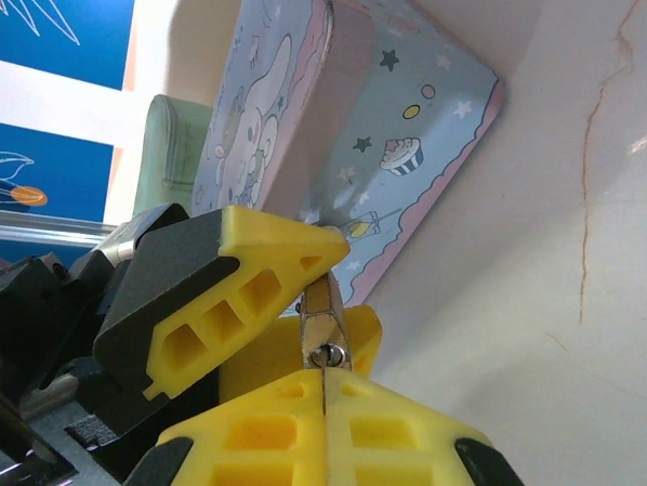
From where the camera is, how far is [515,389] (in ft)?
0.475

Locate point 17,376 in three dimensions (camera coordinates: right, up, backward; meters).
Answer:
(-0.075, -0.033, -0.102)

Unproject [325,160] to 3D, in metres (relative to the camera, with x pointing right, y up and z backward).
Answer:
(0.001, 0.030, -0.156)

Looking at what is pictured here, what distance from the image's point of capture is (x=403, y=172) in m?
0.168

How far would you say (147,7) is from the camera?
0.538 meters

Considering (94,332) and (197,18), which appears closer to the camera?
(94,332)

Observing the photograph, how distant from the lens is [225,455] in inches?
2.38

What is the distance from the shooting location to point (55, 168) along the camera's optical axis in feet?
2.486

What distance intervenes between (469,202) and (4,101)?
0.733m

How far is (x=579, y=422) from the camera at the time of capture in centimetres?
12.5

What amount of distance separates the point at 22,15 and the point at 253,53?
0.525 metres

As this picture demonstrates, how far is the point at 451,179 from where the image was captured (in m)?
0.183

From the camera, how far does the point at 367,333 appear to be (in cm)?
13.8

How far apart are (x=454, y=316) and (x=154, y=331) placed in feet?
0.389

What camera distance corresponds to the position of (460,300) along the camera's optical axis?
171 millimetres

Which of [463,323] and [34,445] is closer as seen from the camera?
[34,445]

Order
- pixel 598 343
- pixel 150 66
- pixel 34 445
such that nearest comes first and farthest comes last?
1. pixel 34 445
2. pixel 598 343
3. pixel 150 66

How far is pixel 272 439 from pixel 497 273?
0.113 metres

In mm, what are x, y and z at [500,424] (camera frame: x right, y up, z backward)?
(62, -63, -148)

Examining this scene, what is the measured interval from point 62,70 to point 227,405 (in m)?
0.692

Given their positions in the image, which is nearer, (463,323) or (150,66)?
(463,323)

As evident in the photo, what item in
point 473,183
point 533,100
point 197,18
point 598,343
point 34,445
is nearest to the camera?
point 34,445

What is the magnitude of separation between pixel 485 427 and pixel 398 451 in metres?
0.110
